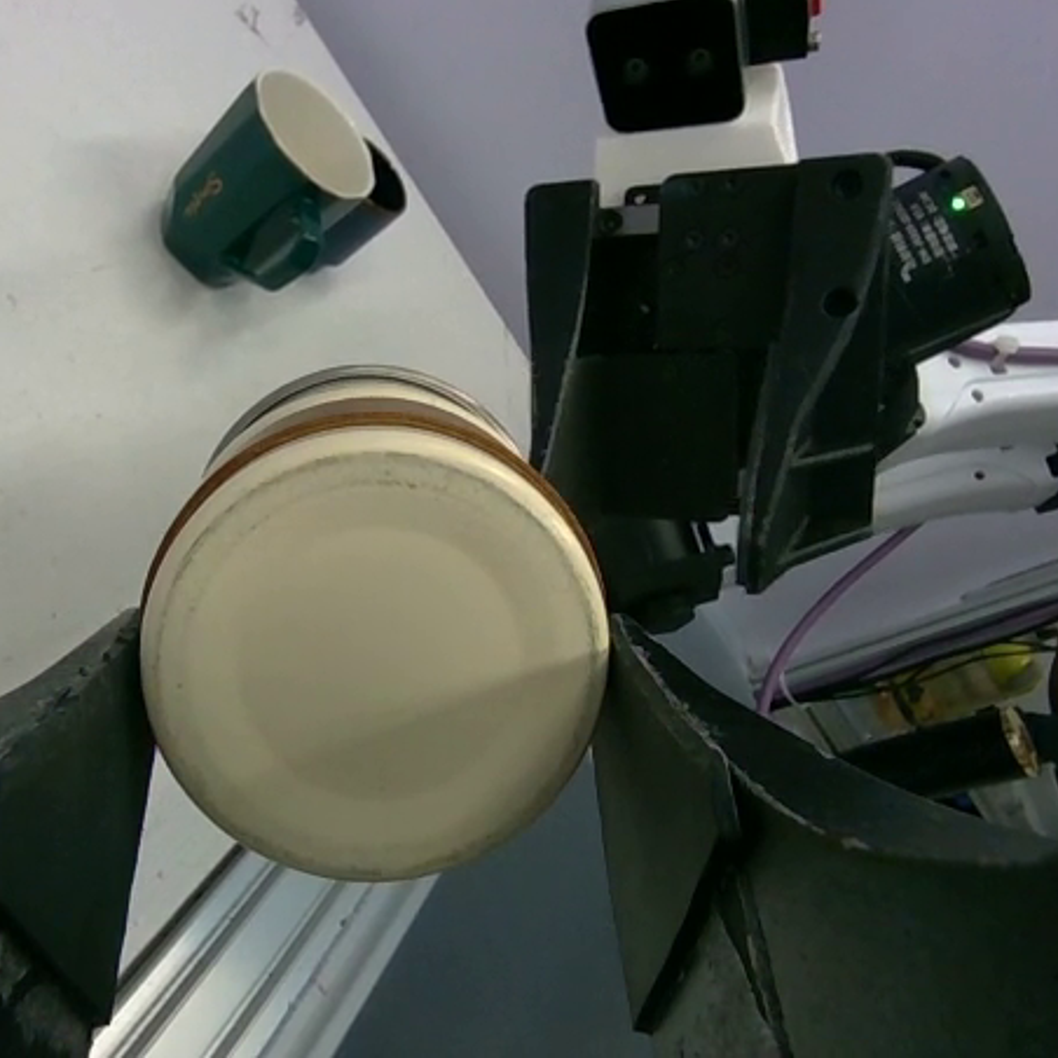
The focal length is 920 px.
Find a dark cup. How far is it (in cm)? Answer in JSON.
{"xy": [277, 174], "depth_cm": 47.4}
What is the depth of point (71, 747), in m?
0.095
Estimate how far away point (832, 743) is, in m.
0.987
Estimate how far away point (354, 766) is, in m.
0.125
